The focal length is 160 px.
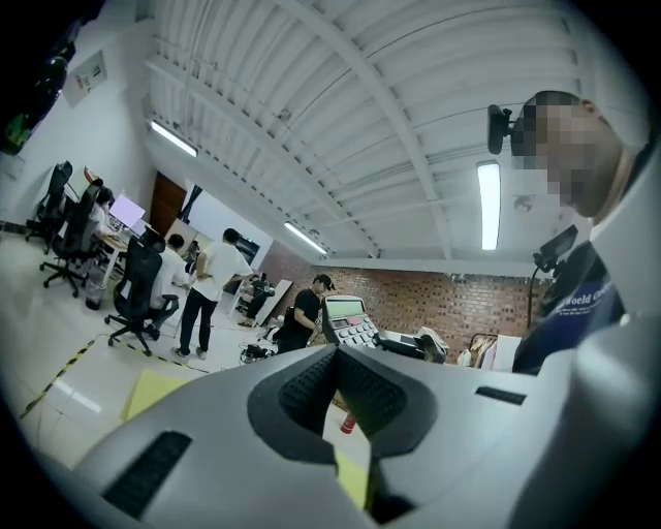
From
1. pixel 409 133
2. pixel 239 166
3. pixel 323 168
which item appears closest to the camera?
pixel 409 133

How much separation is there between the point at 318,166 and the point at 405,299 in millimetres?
2454

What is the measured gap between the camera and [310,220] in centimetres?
343.1

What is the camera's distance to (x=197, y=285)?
4.515 feet

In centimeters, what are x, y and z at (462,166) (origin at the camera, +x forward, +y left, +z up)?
(125.2, -142.1, 109.1)

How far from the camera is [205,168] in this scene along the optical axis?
2590mm

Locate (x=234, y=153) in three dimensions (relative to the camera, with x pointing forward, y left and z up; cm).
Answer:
(205.9, 165.4, 191.2)

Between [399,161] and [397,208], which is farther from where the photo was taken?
[397,208]

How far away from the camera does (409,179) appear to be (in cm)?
171.7

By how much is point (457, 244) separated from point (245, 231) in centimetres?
731.0

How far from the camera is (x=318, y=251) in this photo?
4854mm

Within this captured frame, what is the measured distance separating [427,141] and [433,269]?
72.79 inches

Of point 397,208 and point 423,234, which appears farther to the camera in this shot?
point 423,234

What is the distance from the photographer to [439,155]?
1272 millimetres

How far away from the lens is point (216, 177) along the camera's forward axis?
281.0cm

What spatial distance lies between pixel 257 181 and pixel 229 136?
43.08 inches

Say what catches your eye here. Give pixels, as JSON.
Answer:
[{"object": "calculator", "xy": [350, 319]}]

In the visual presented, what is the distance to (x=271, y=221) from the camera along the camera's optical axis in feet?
12.500
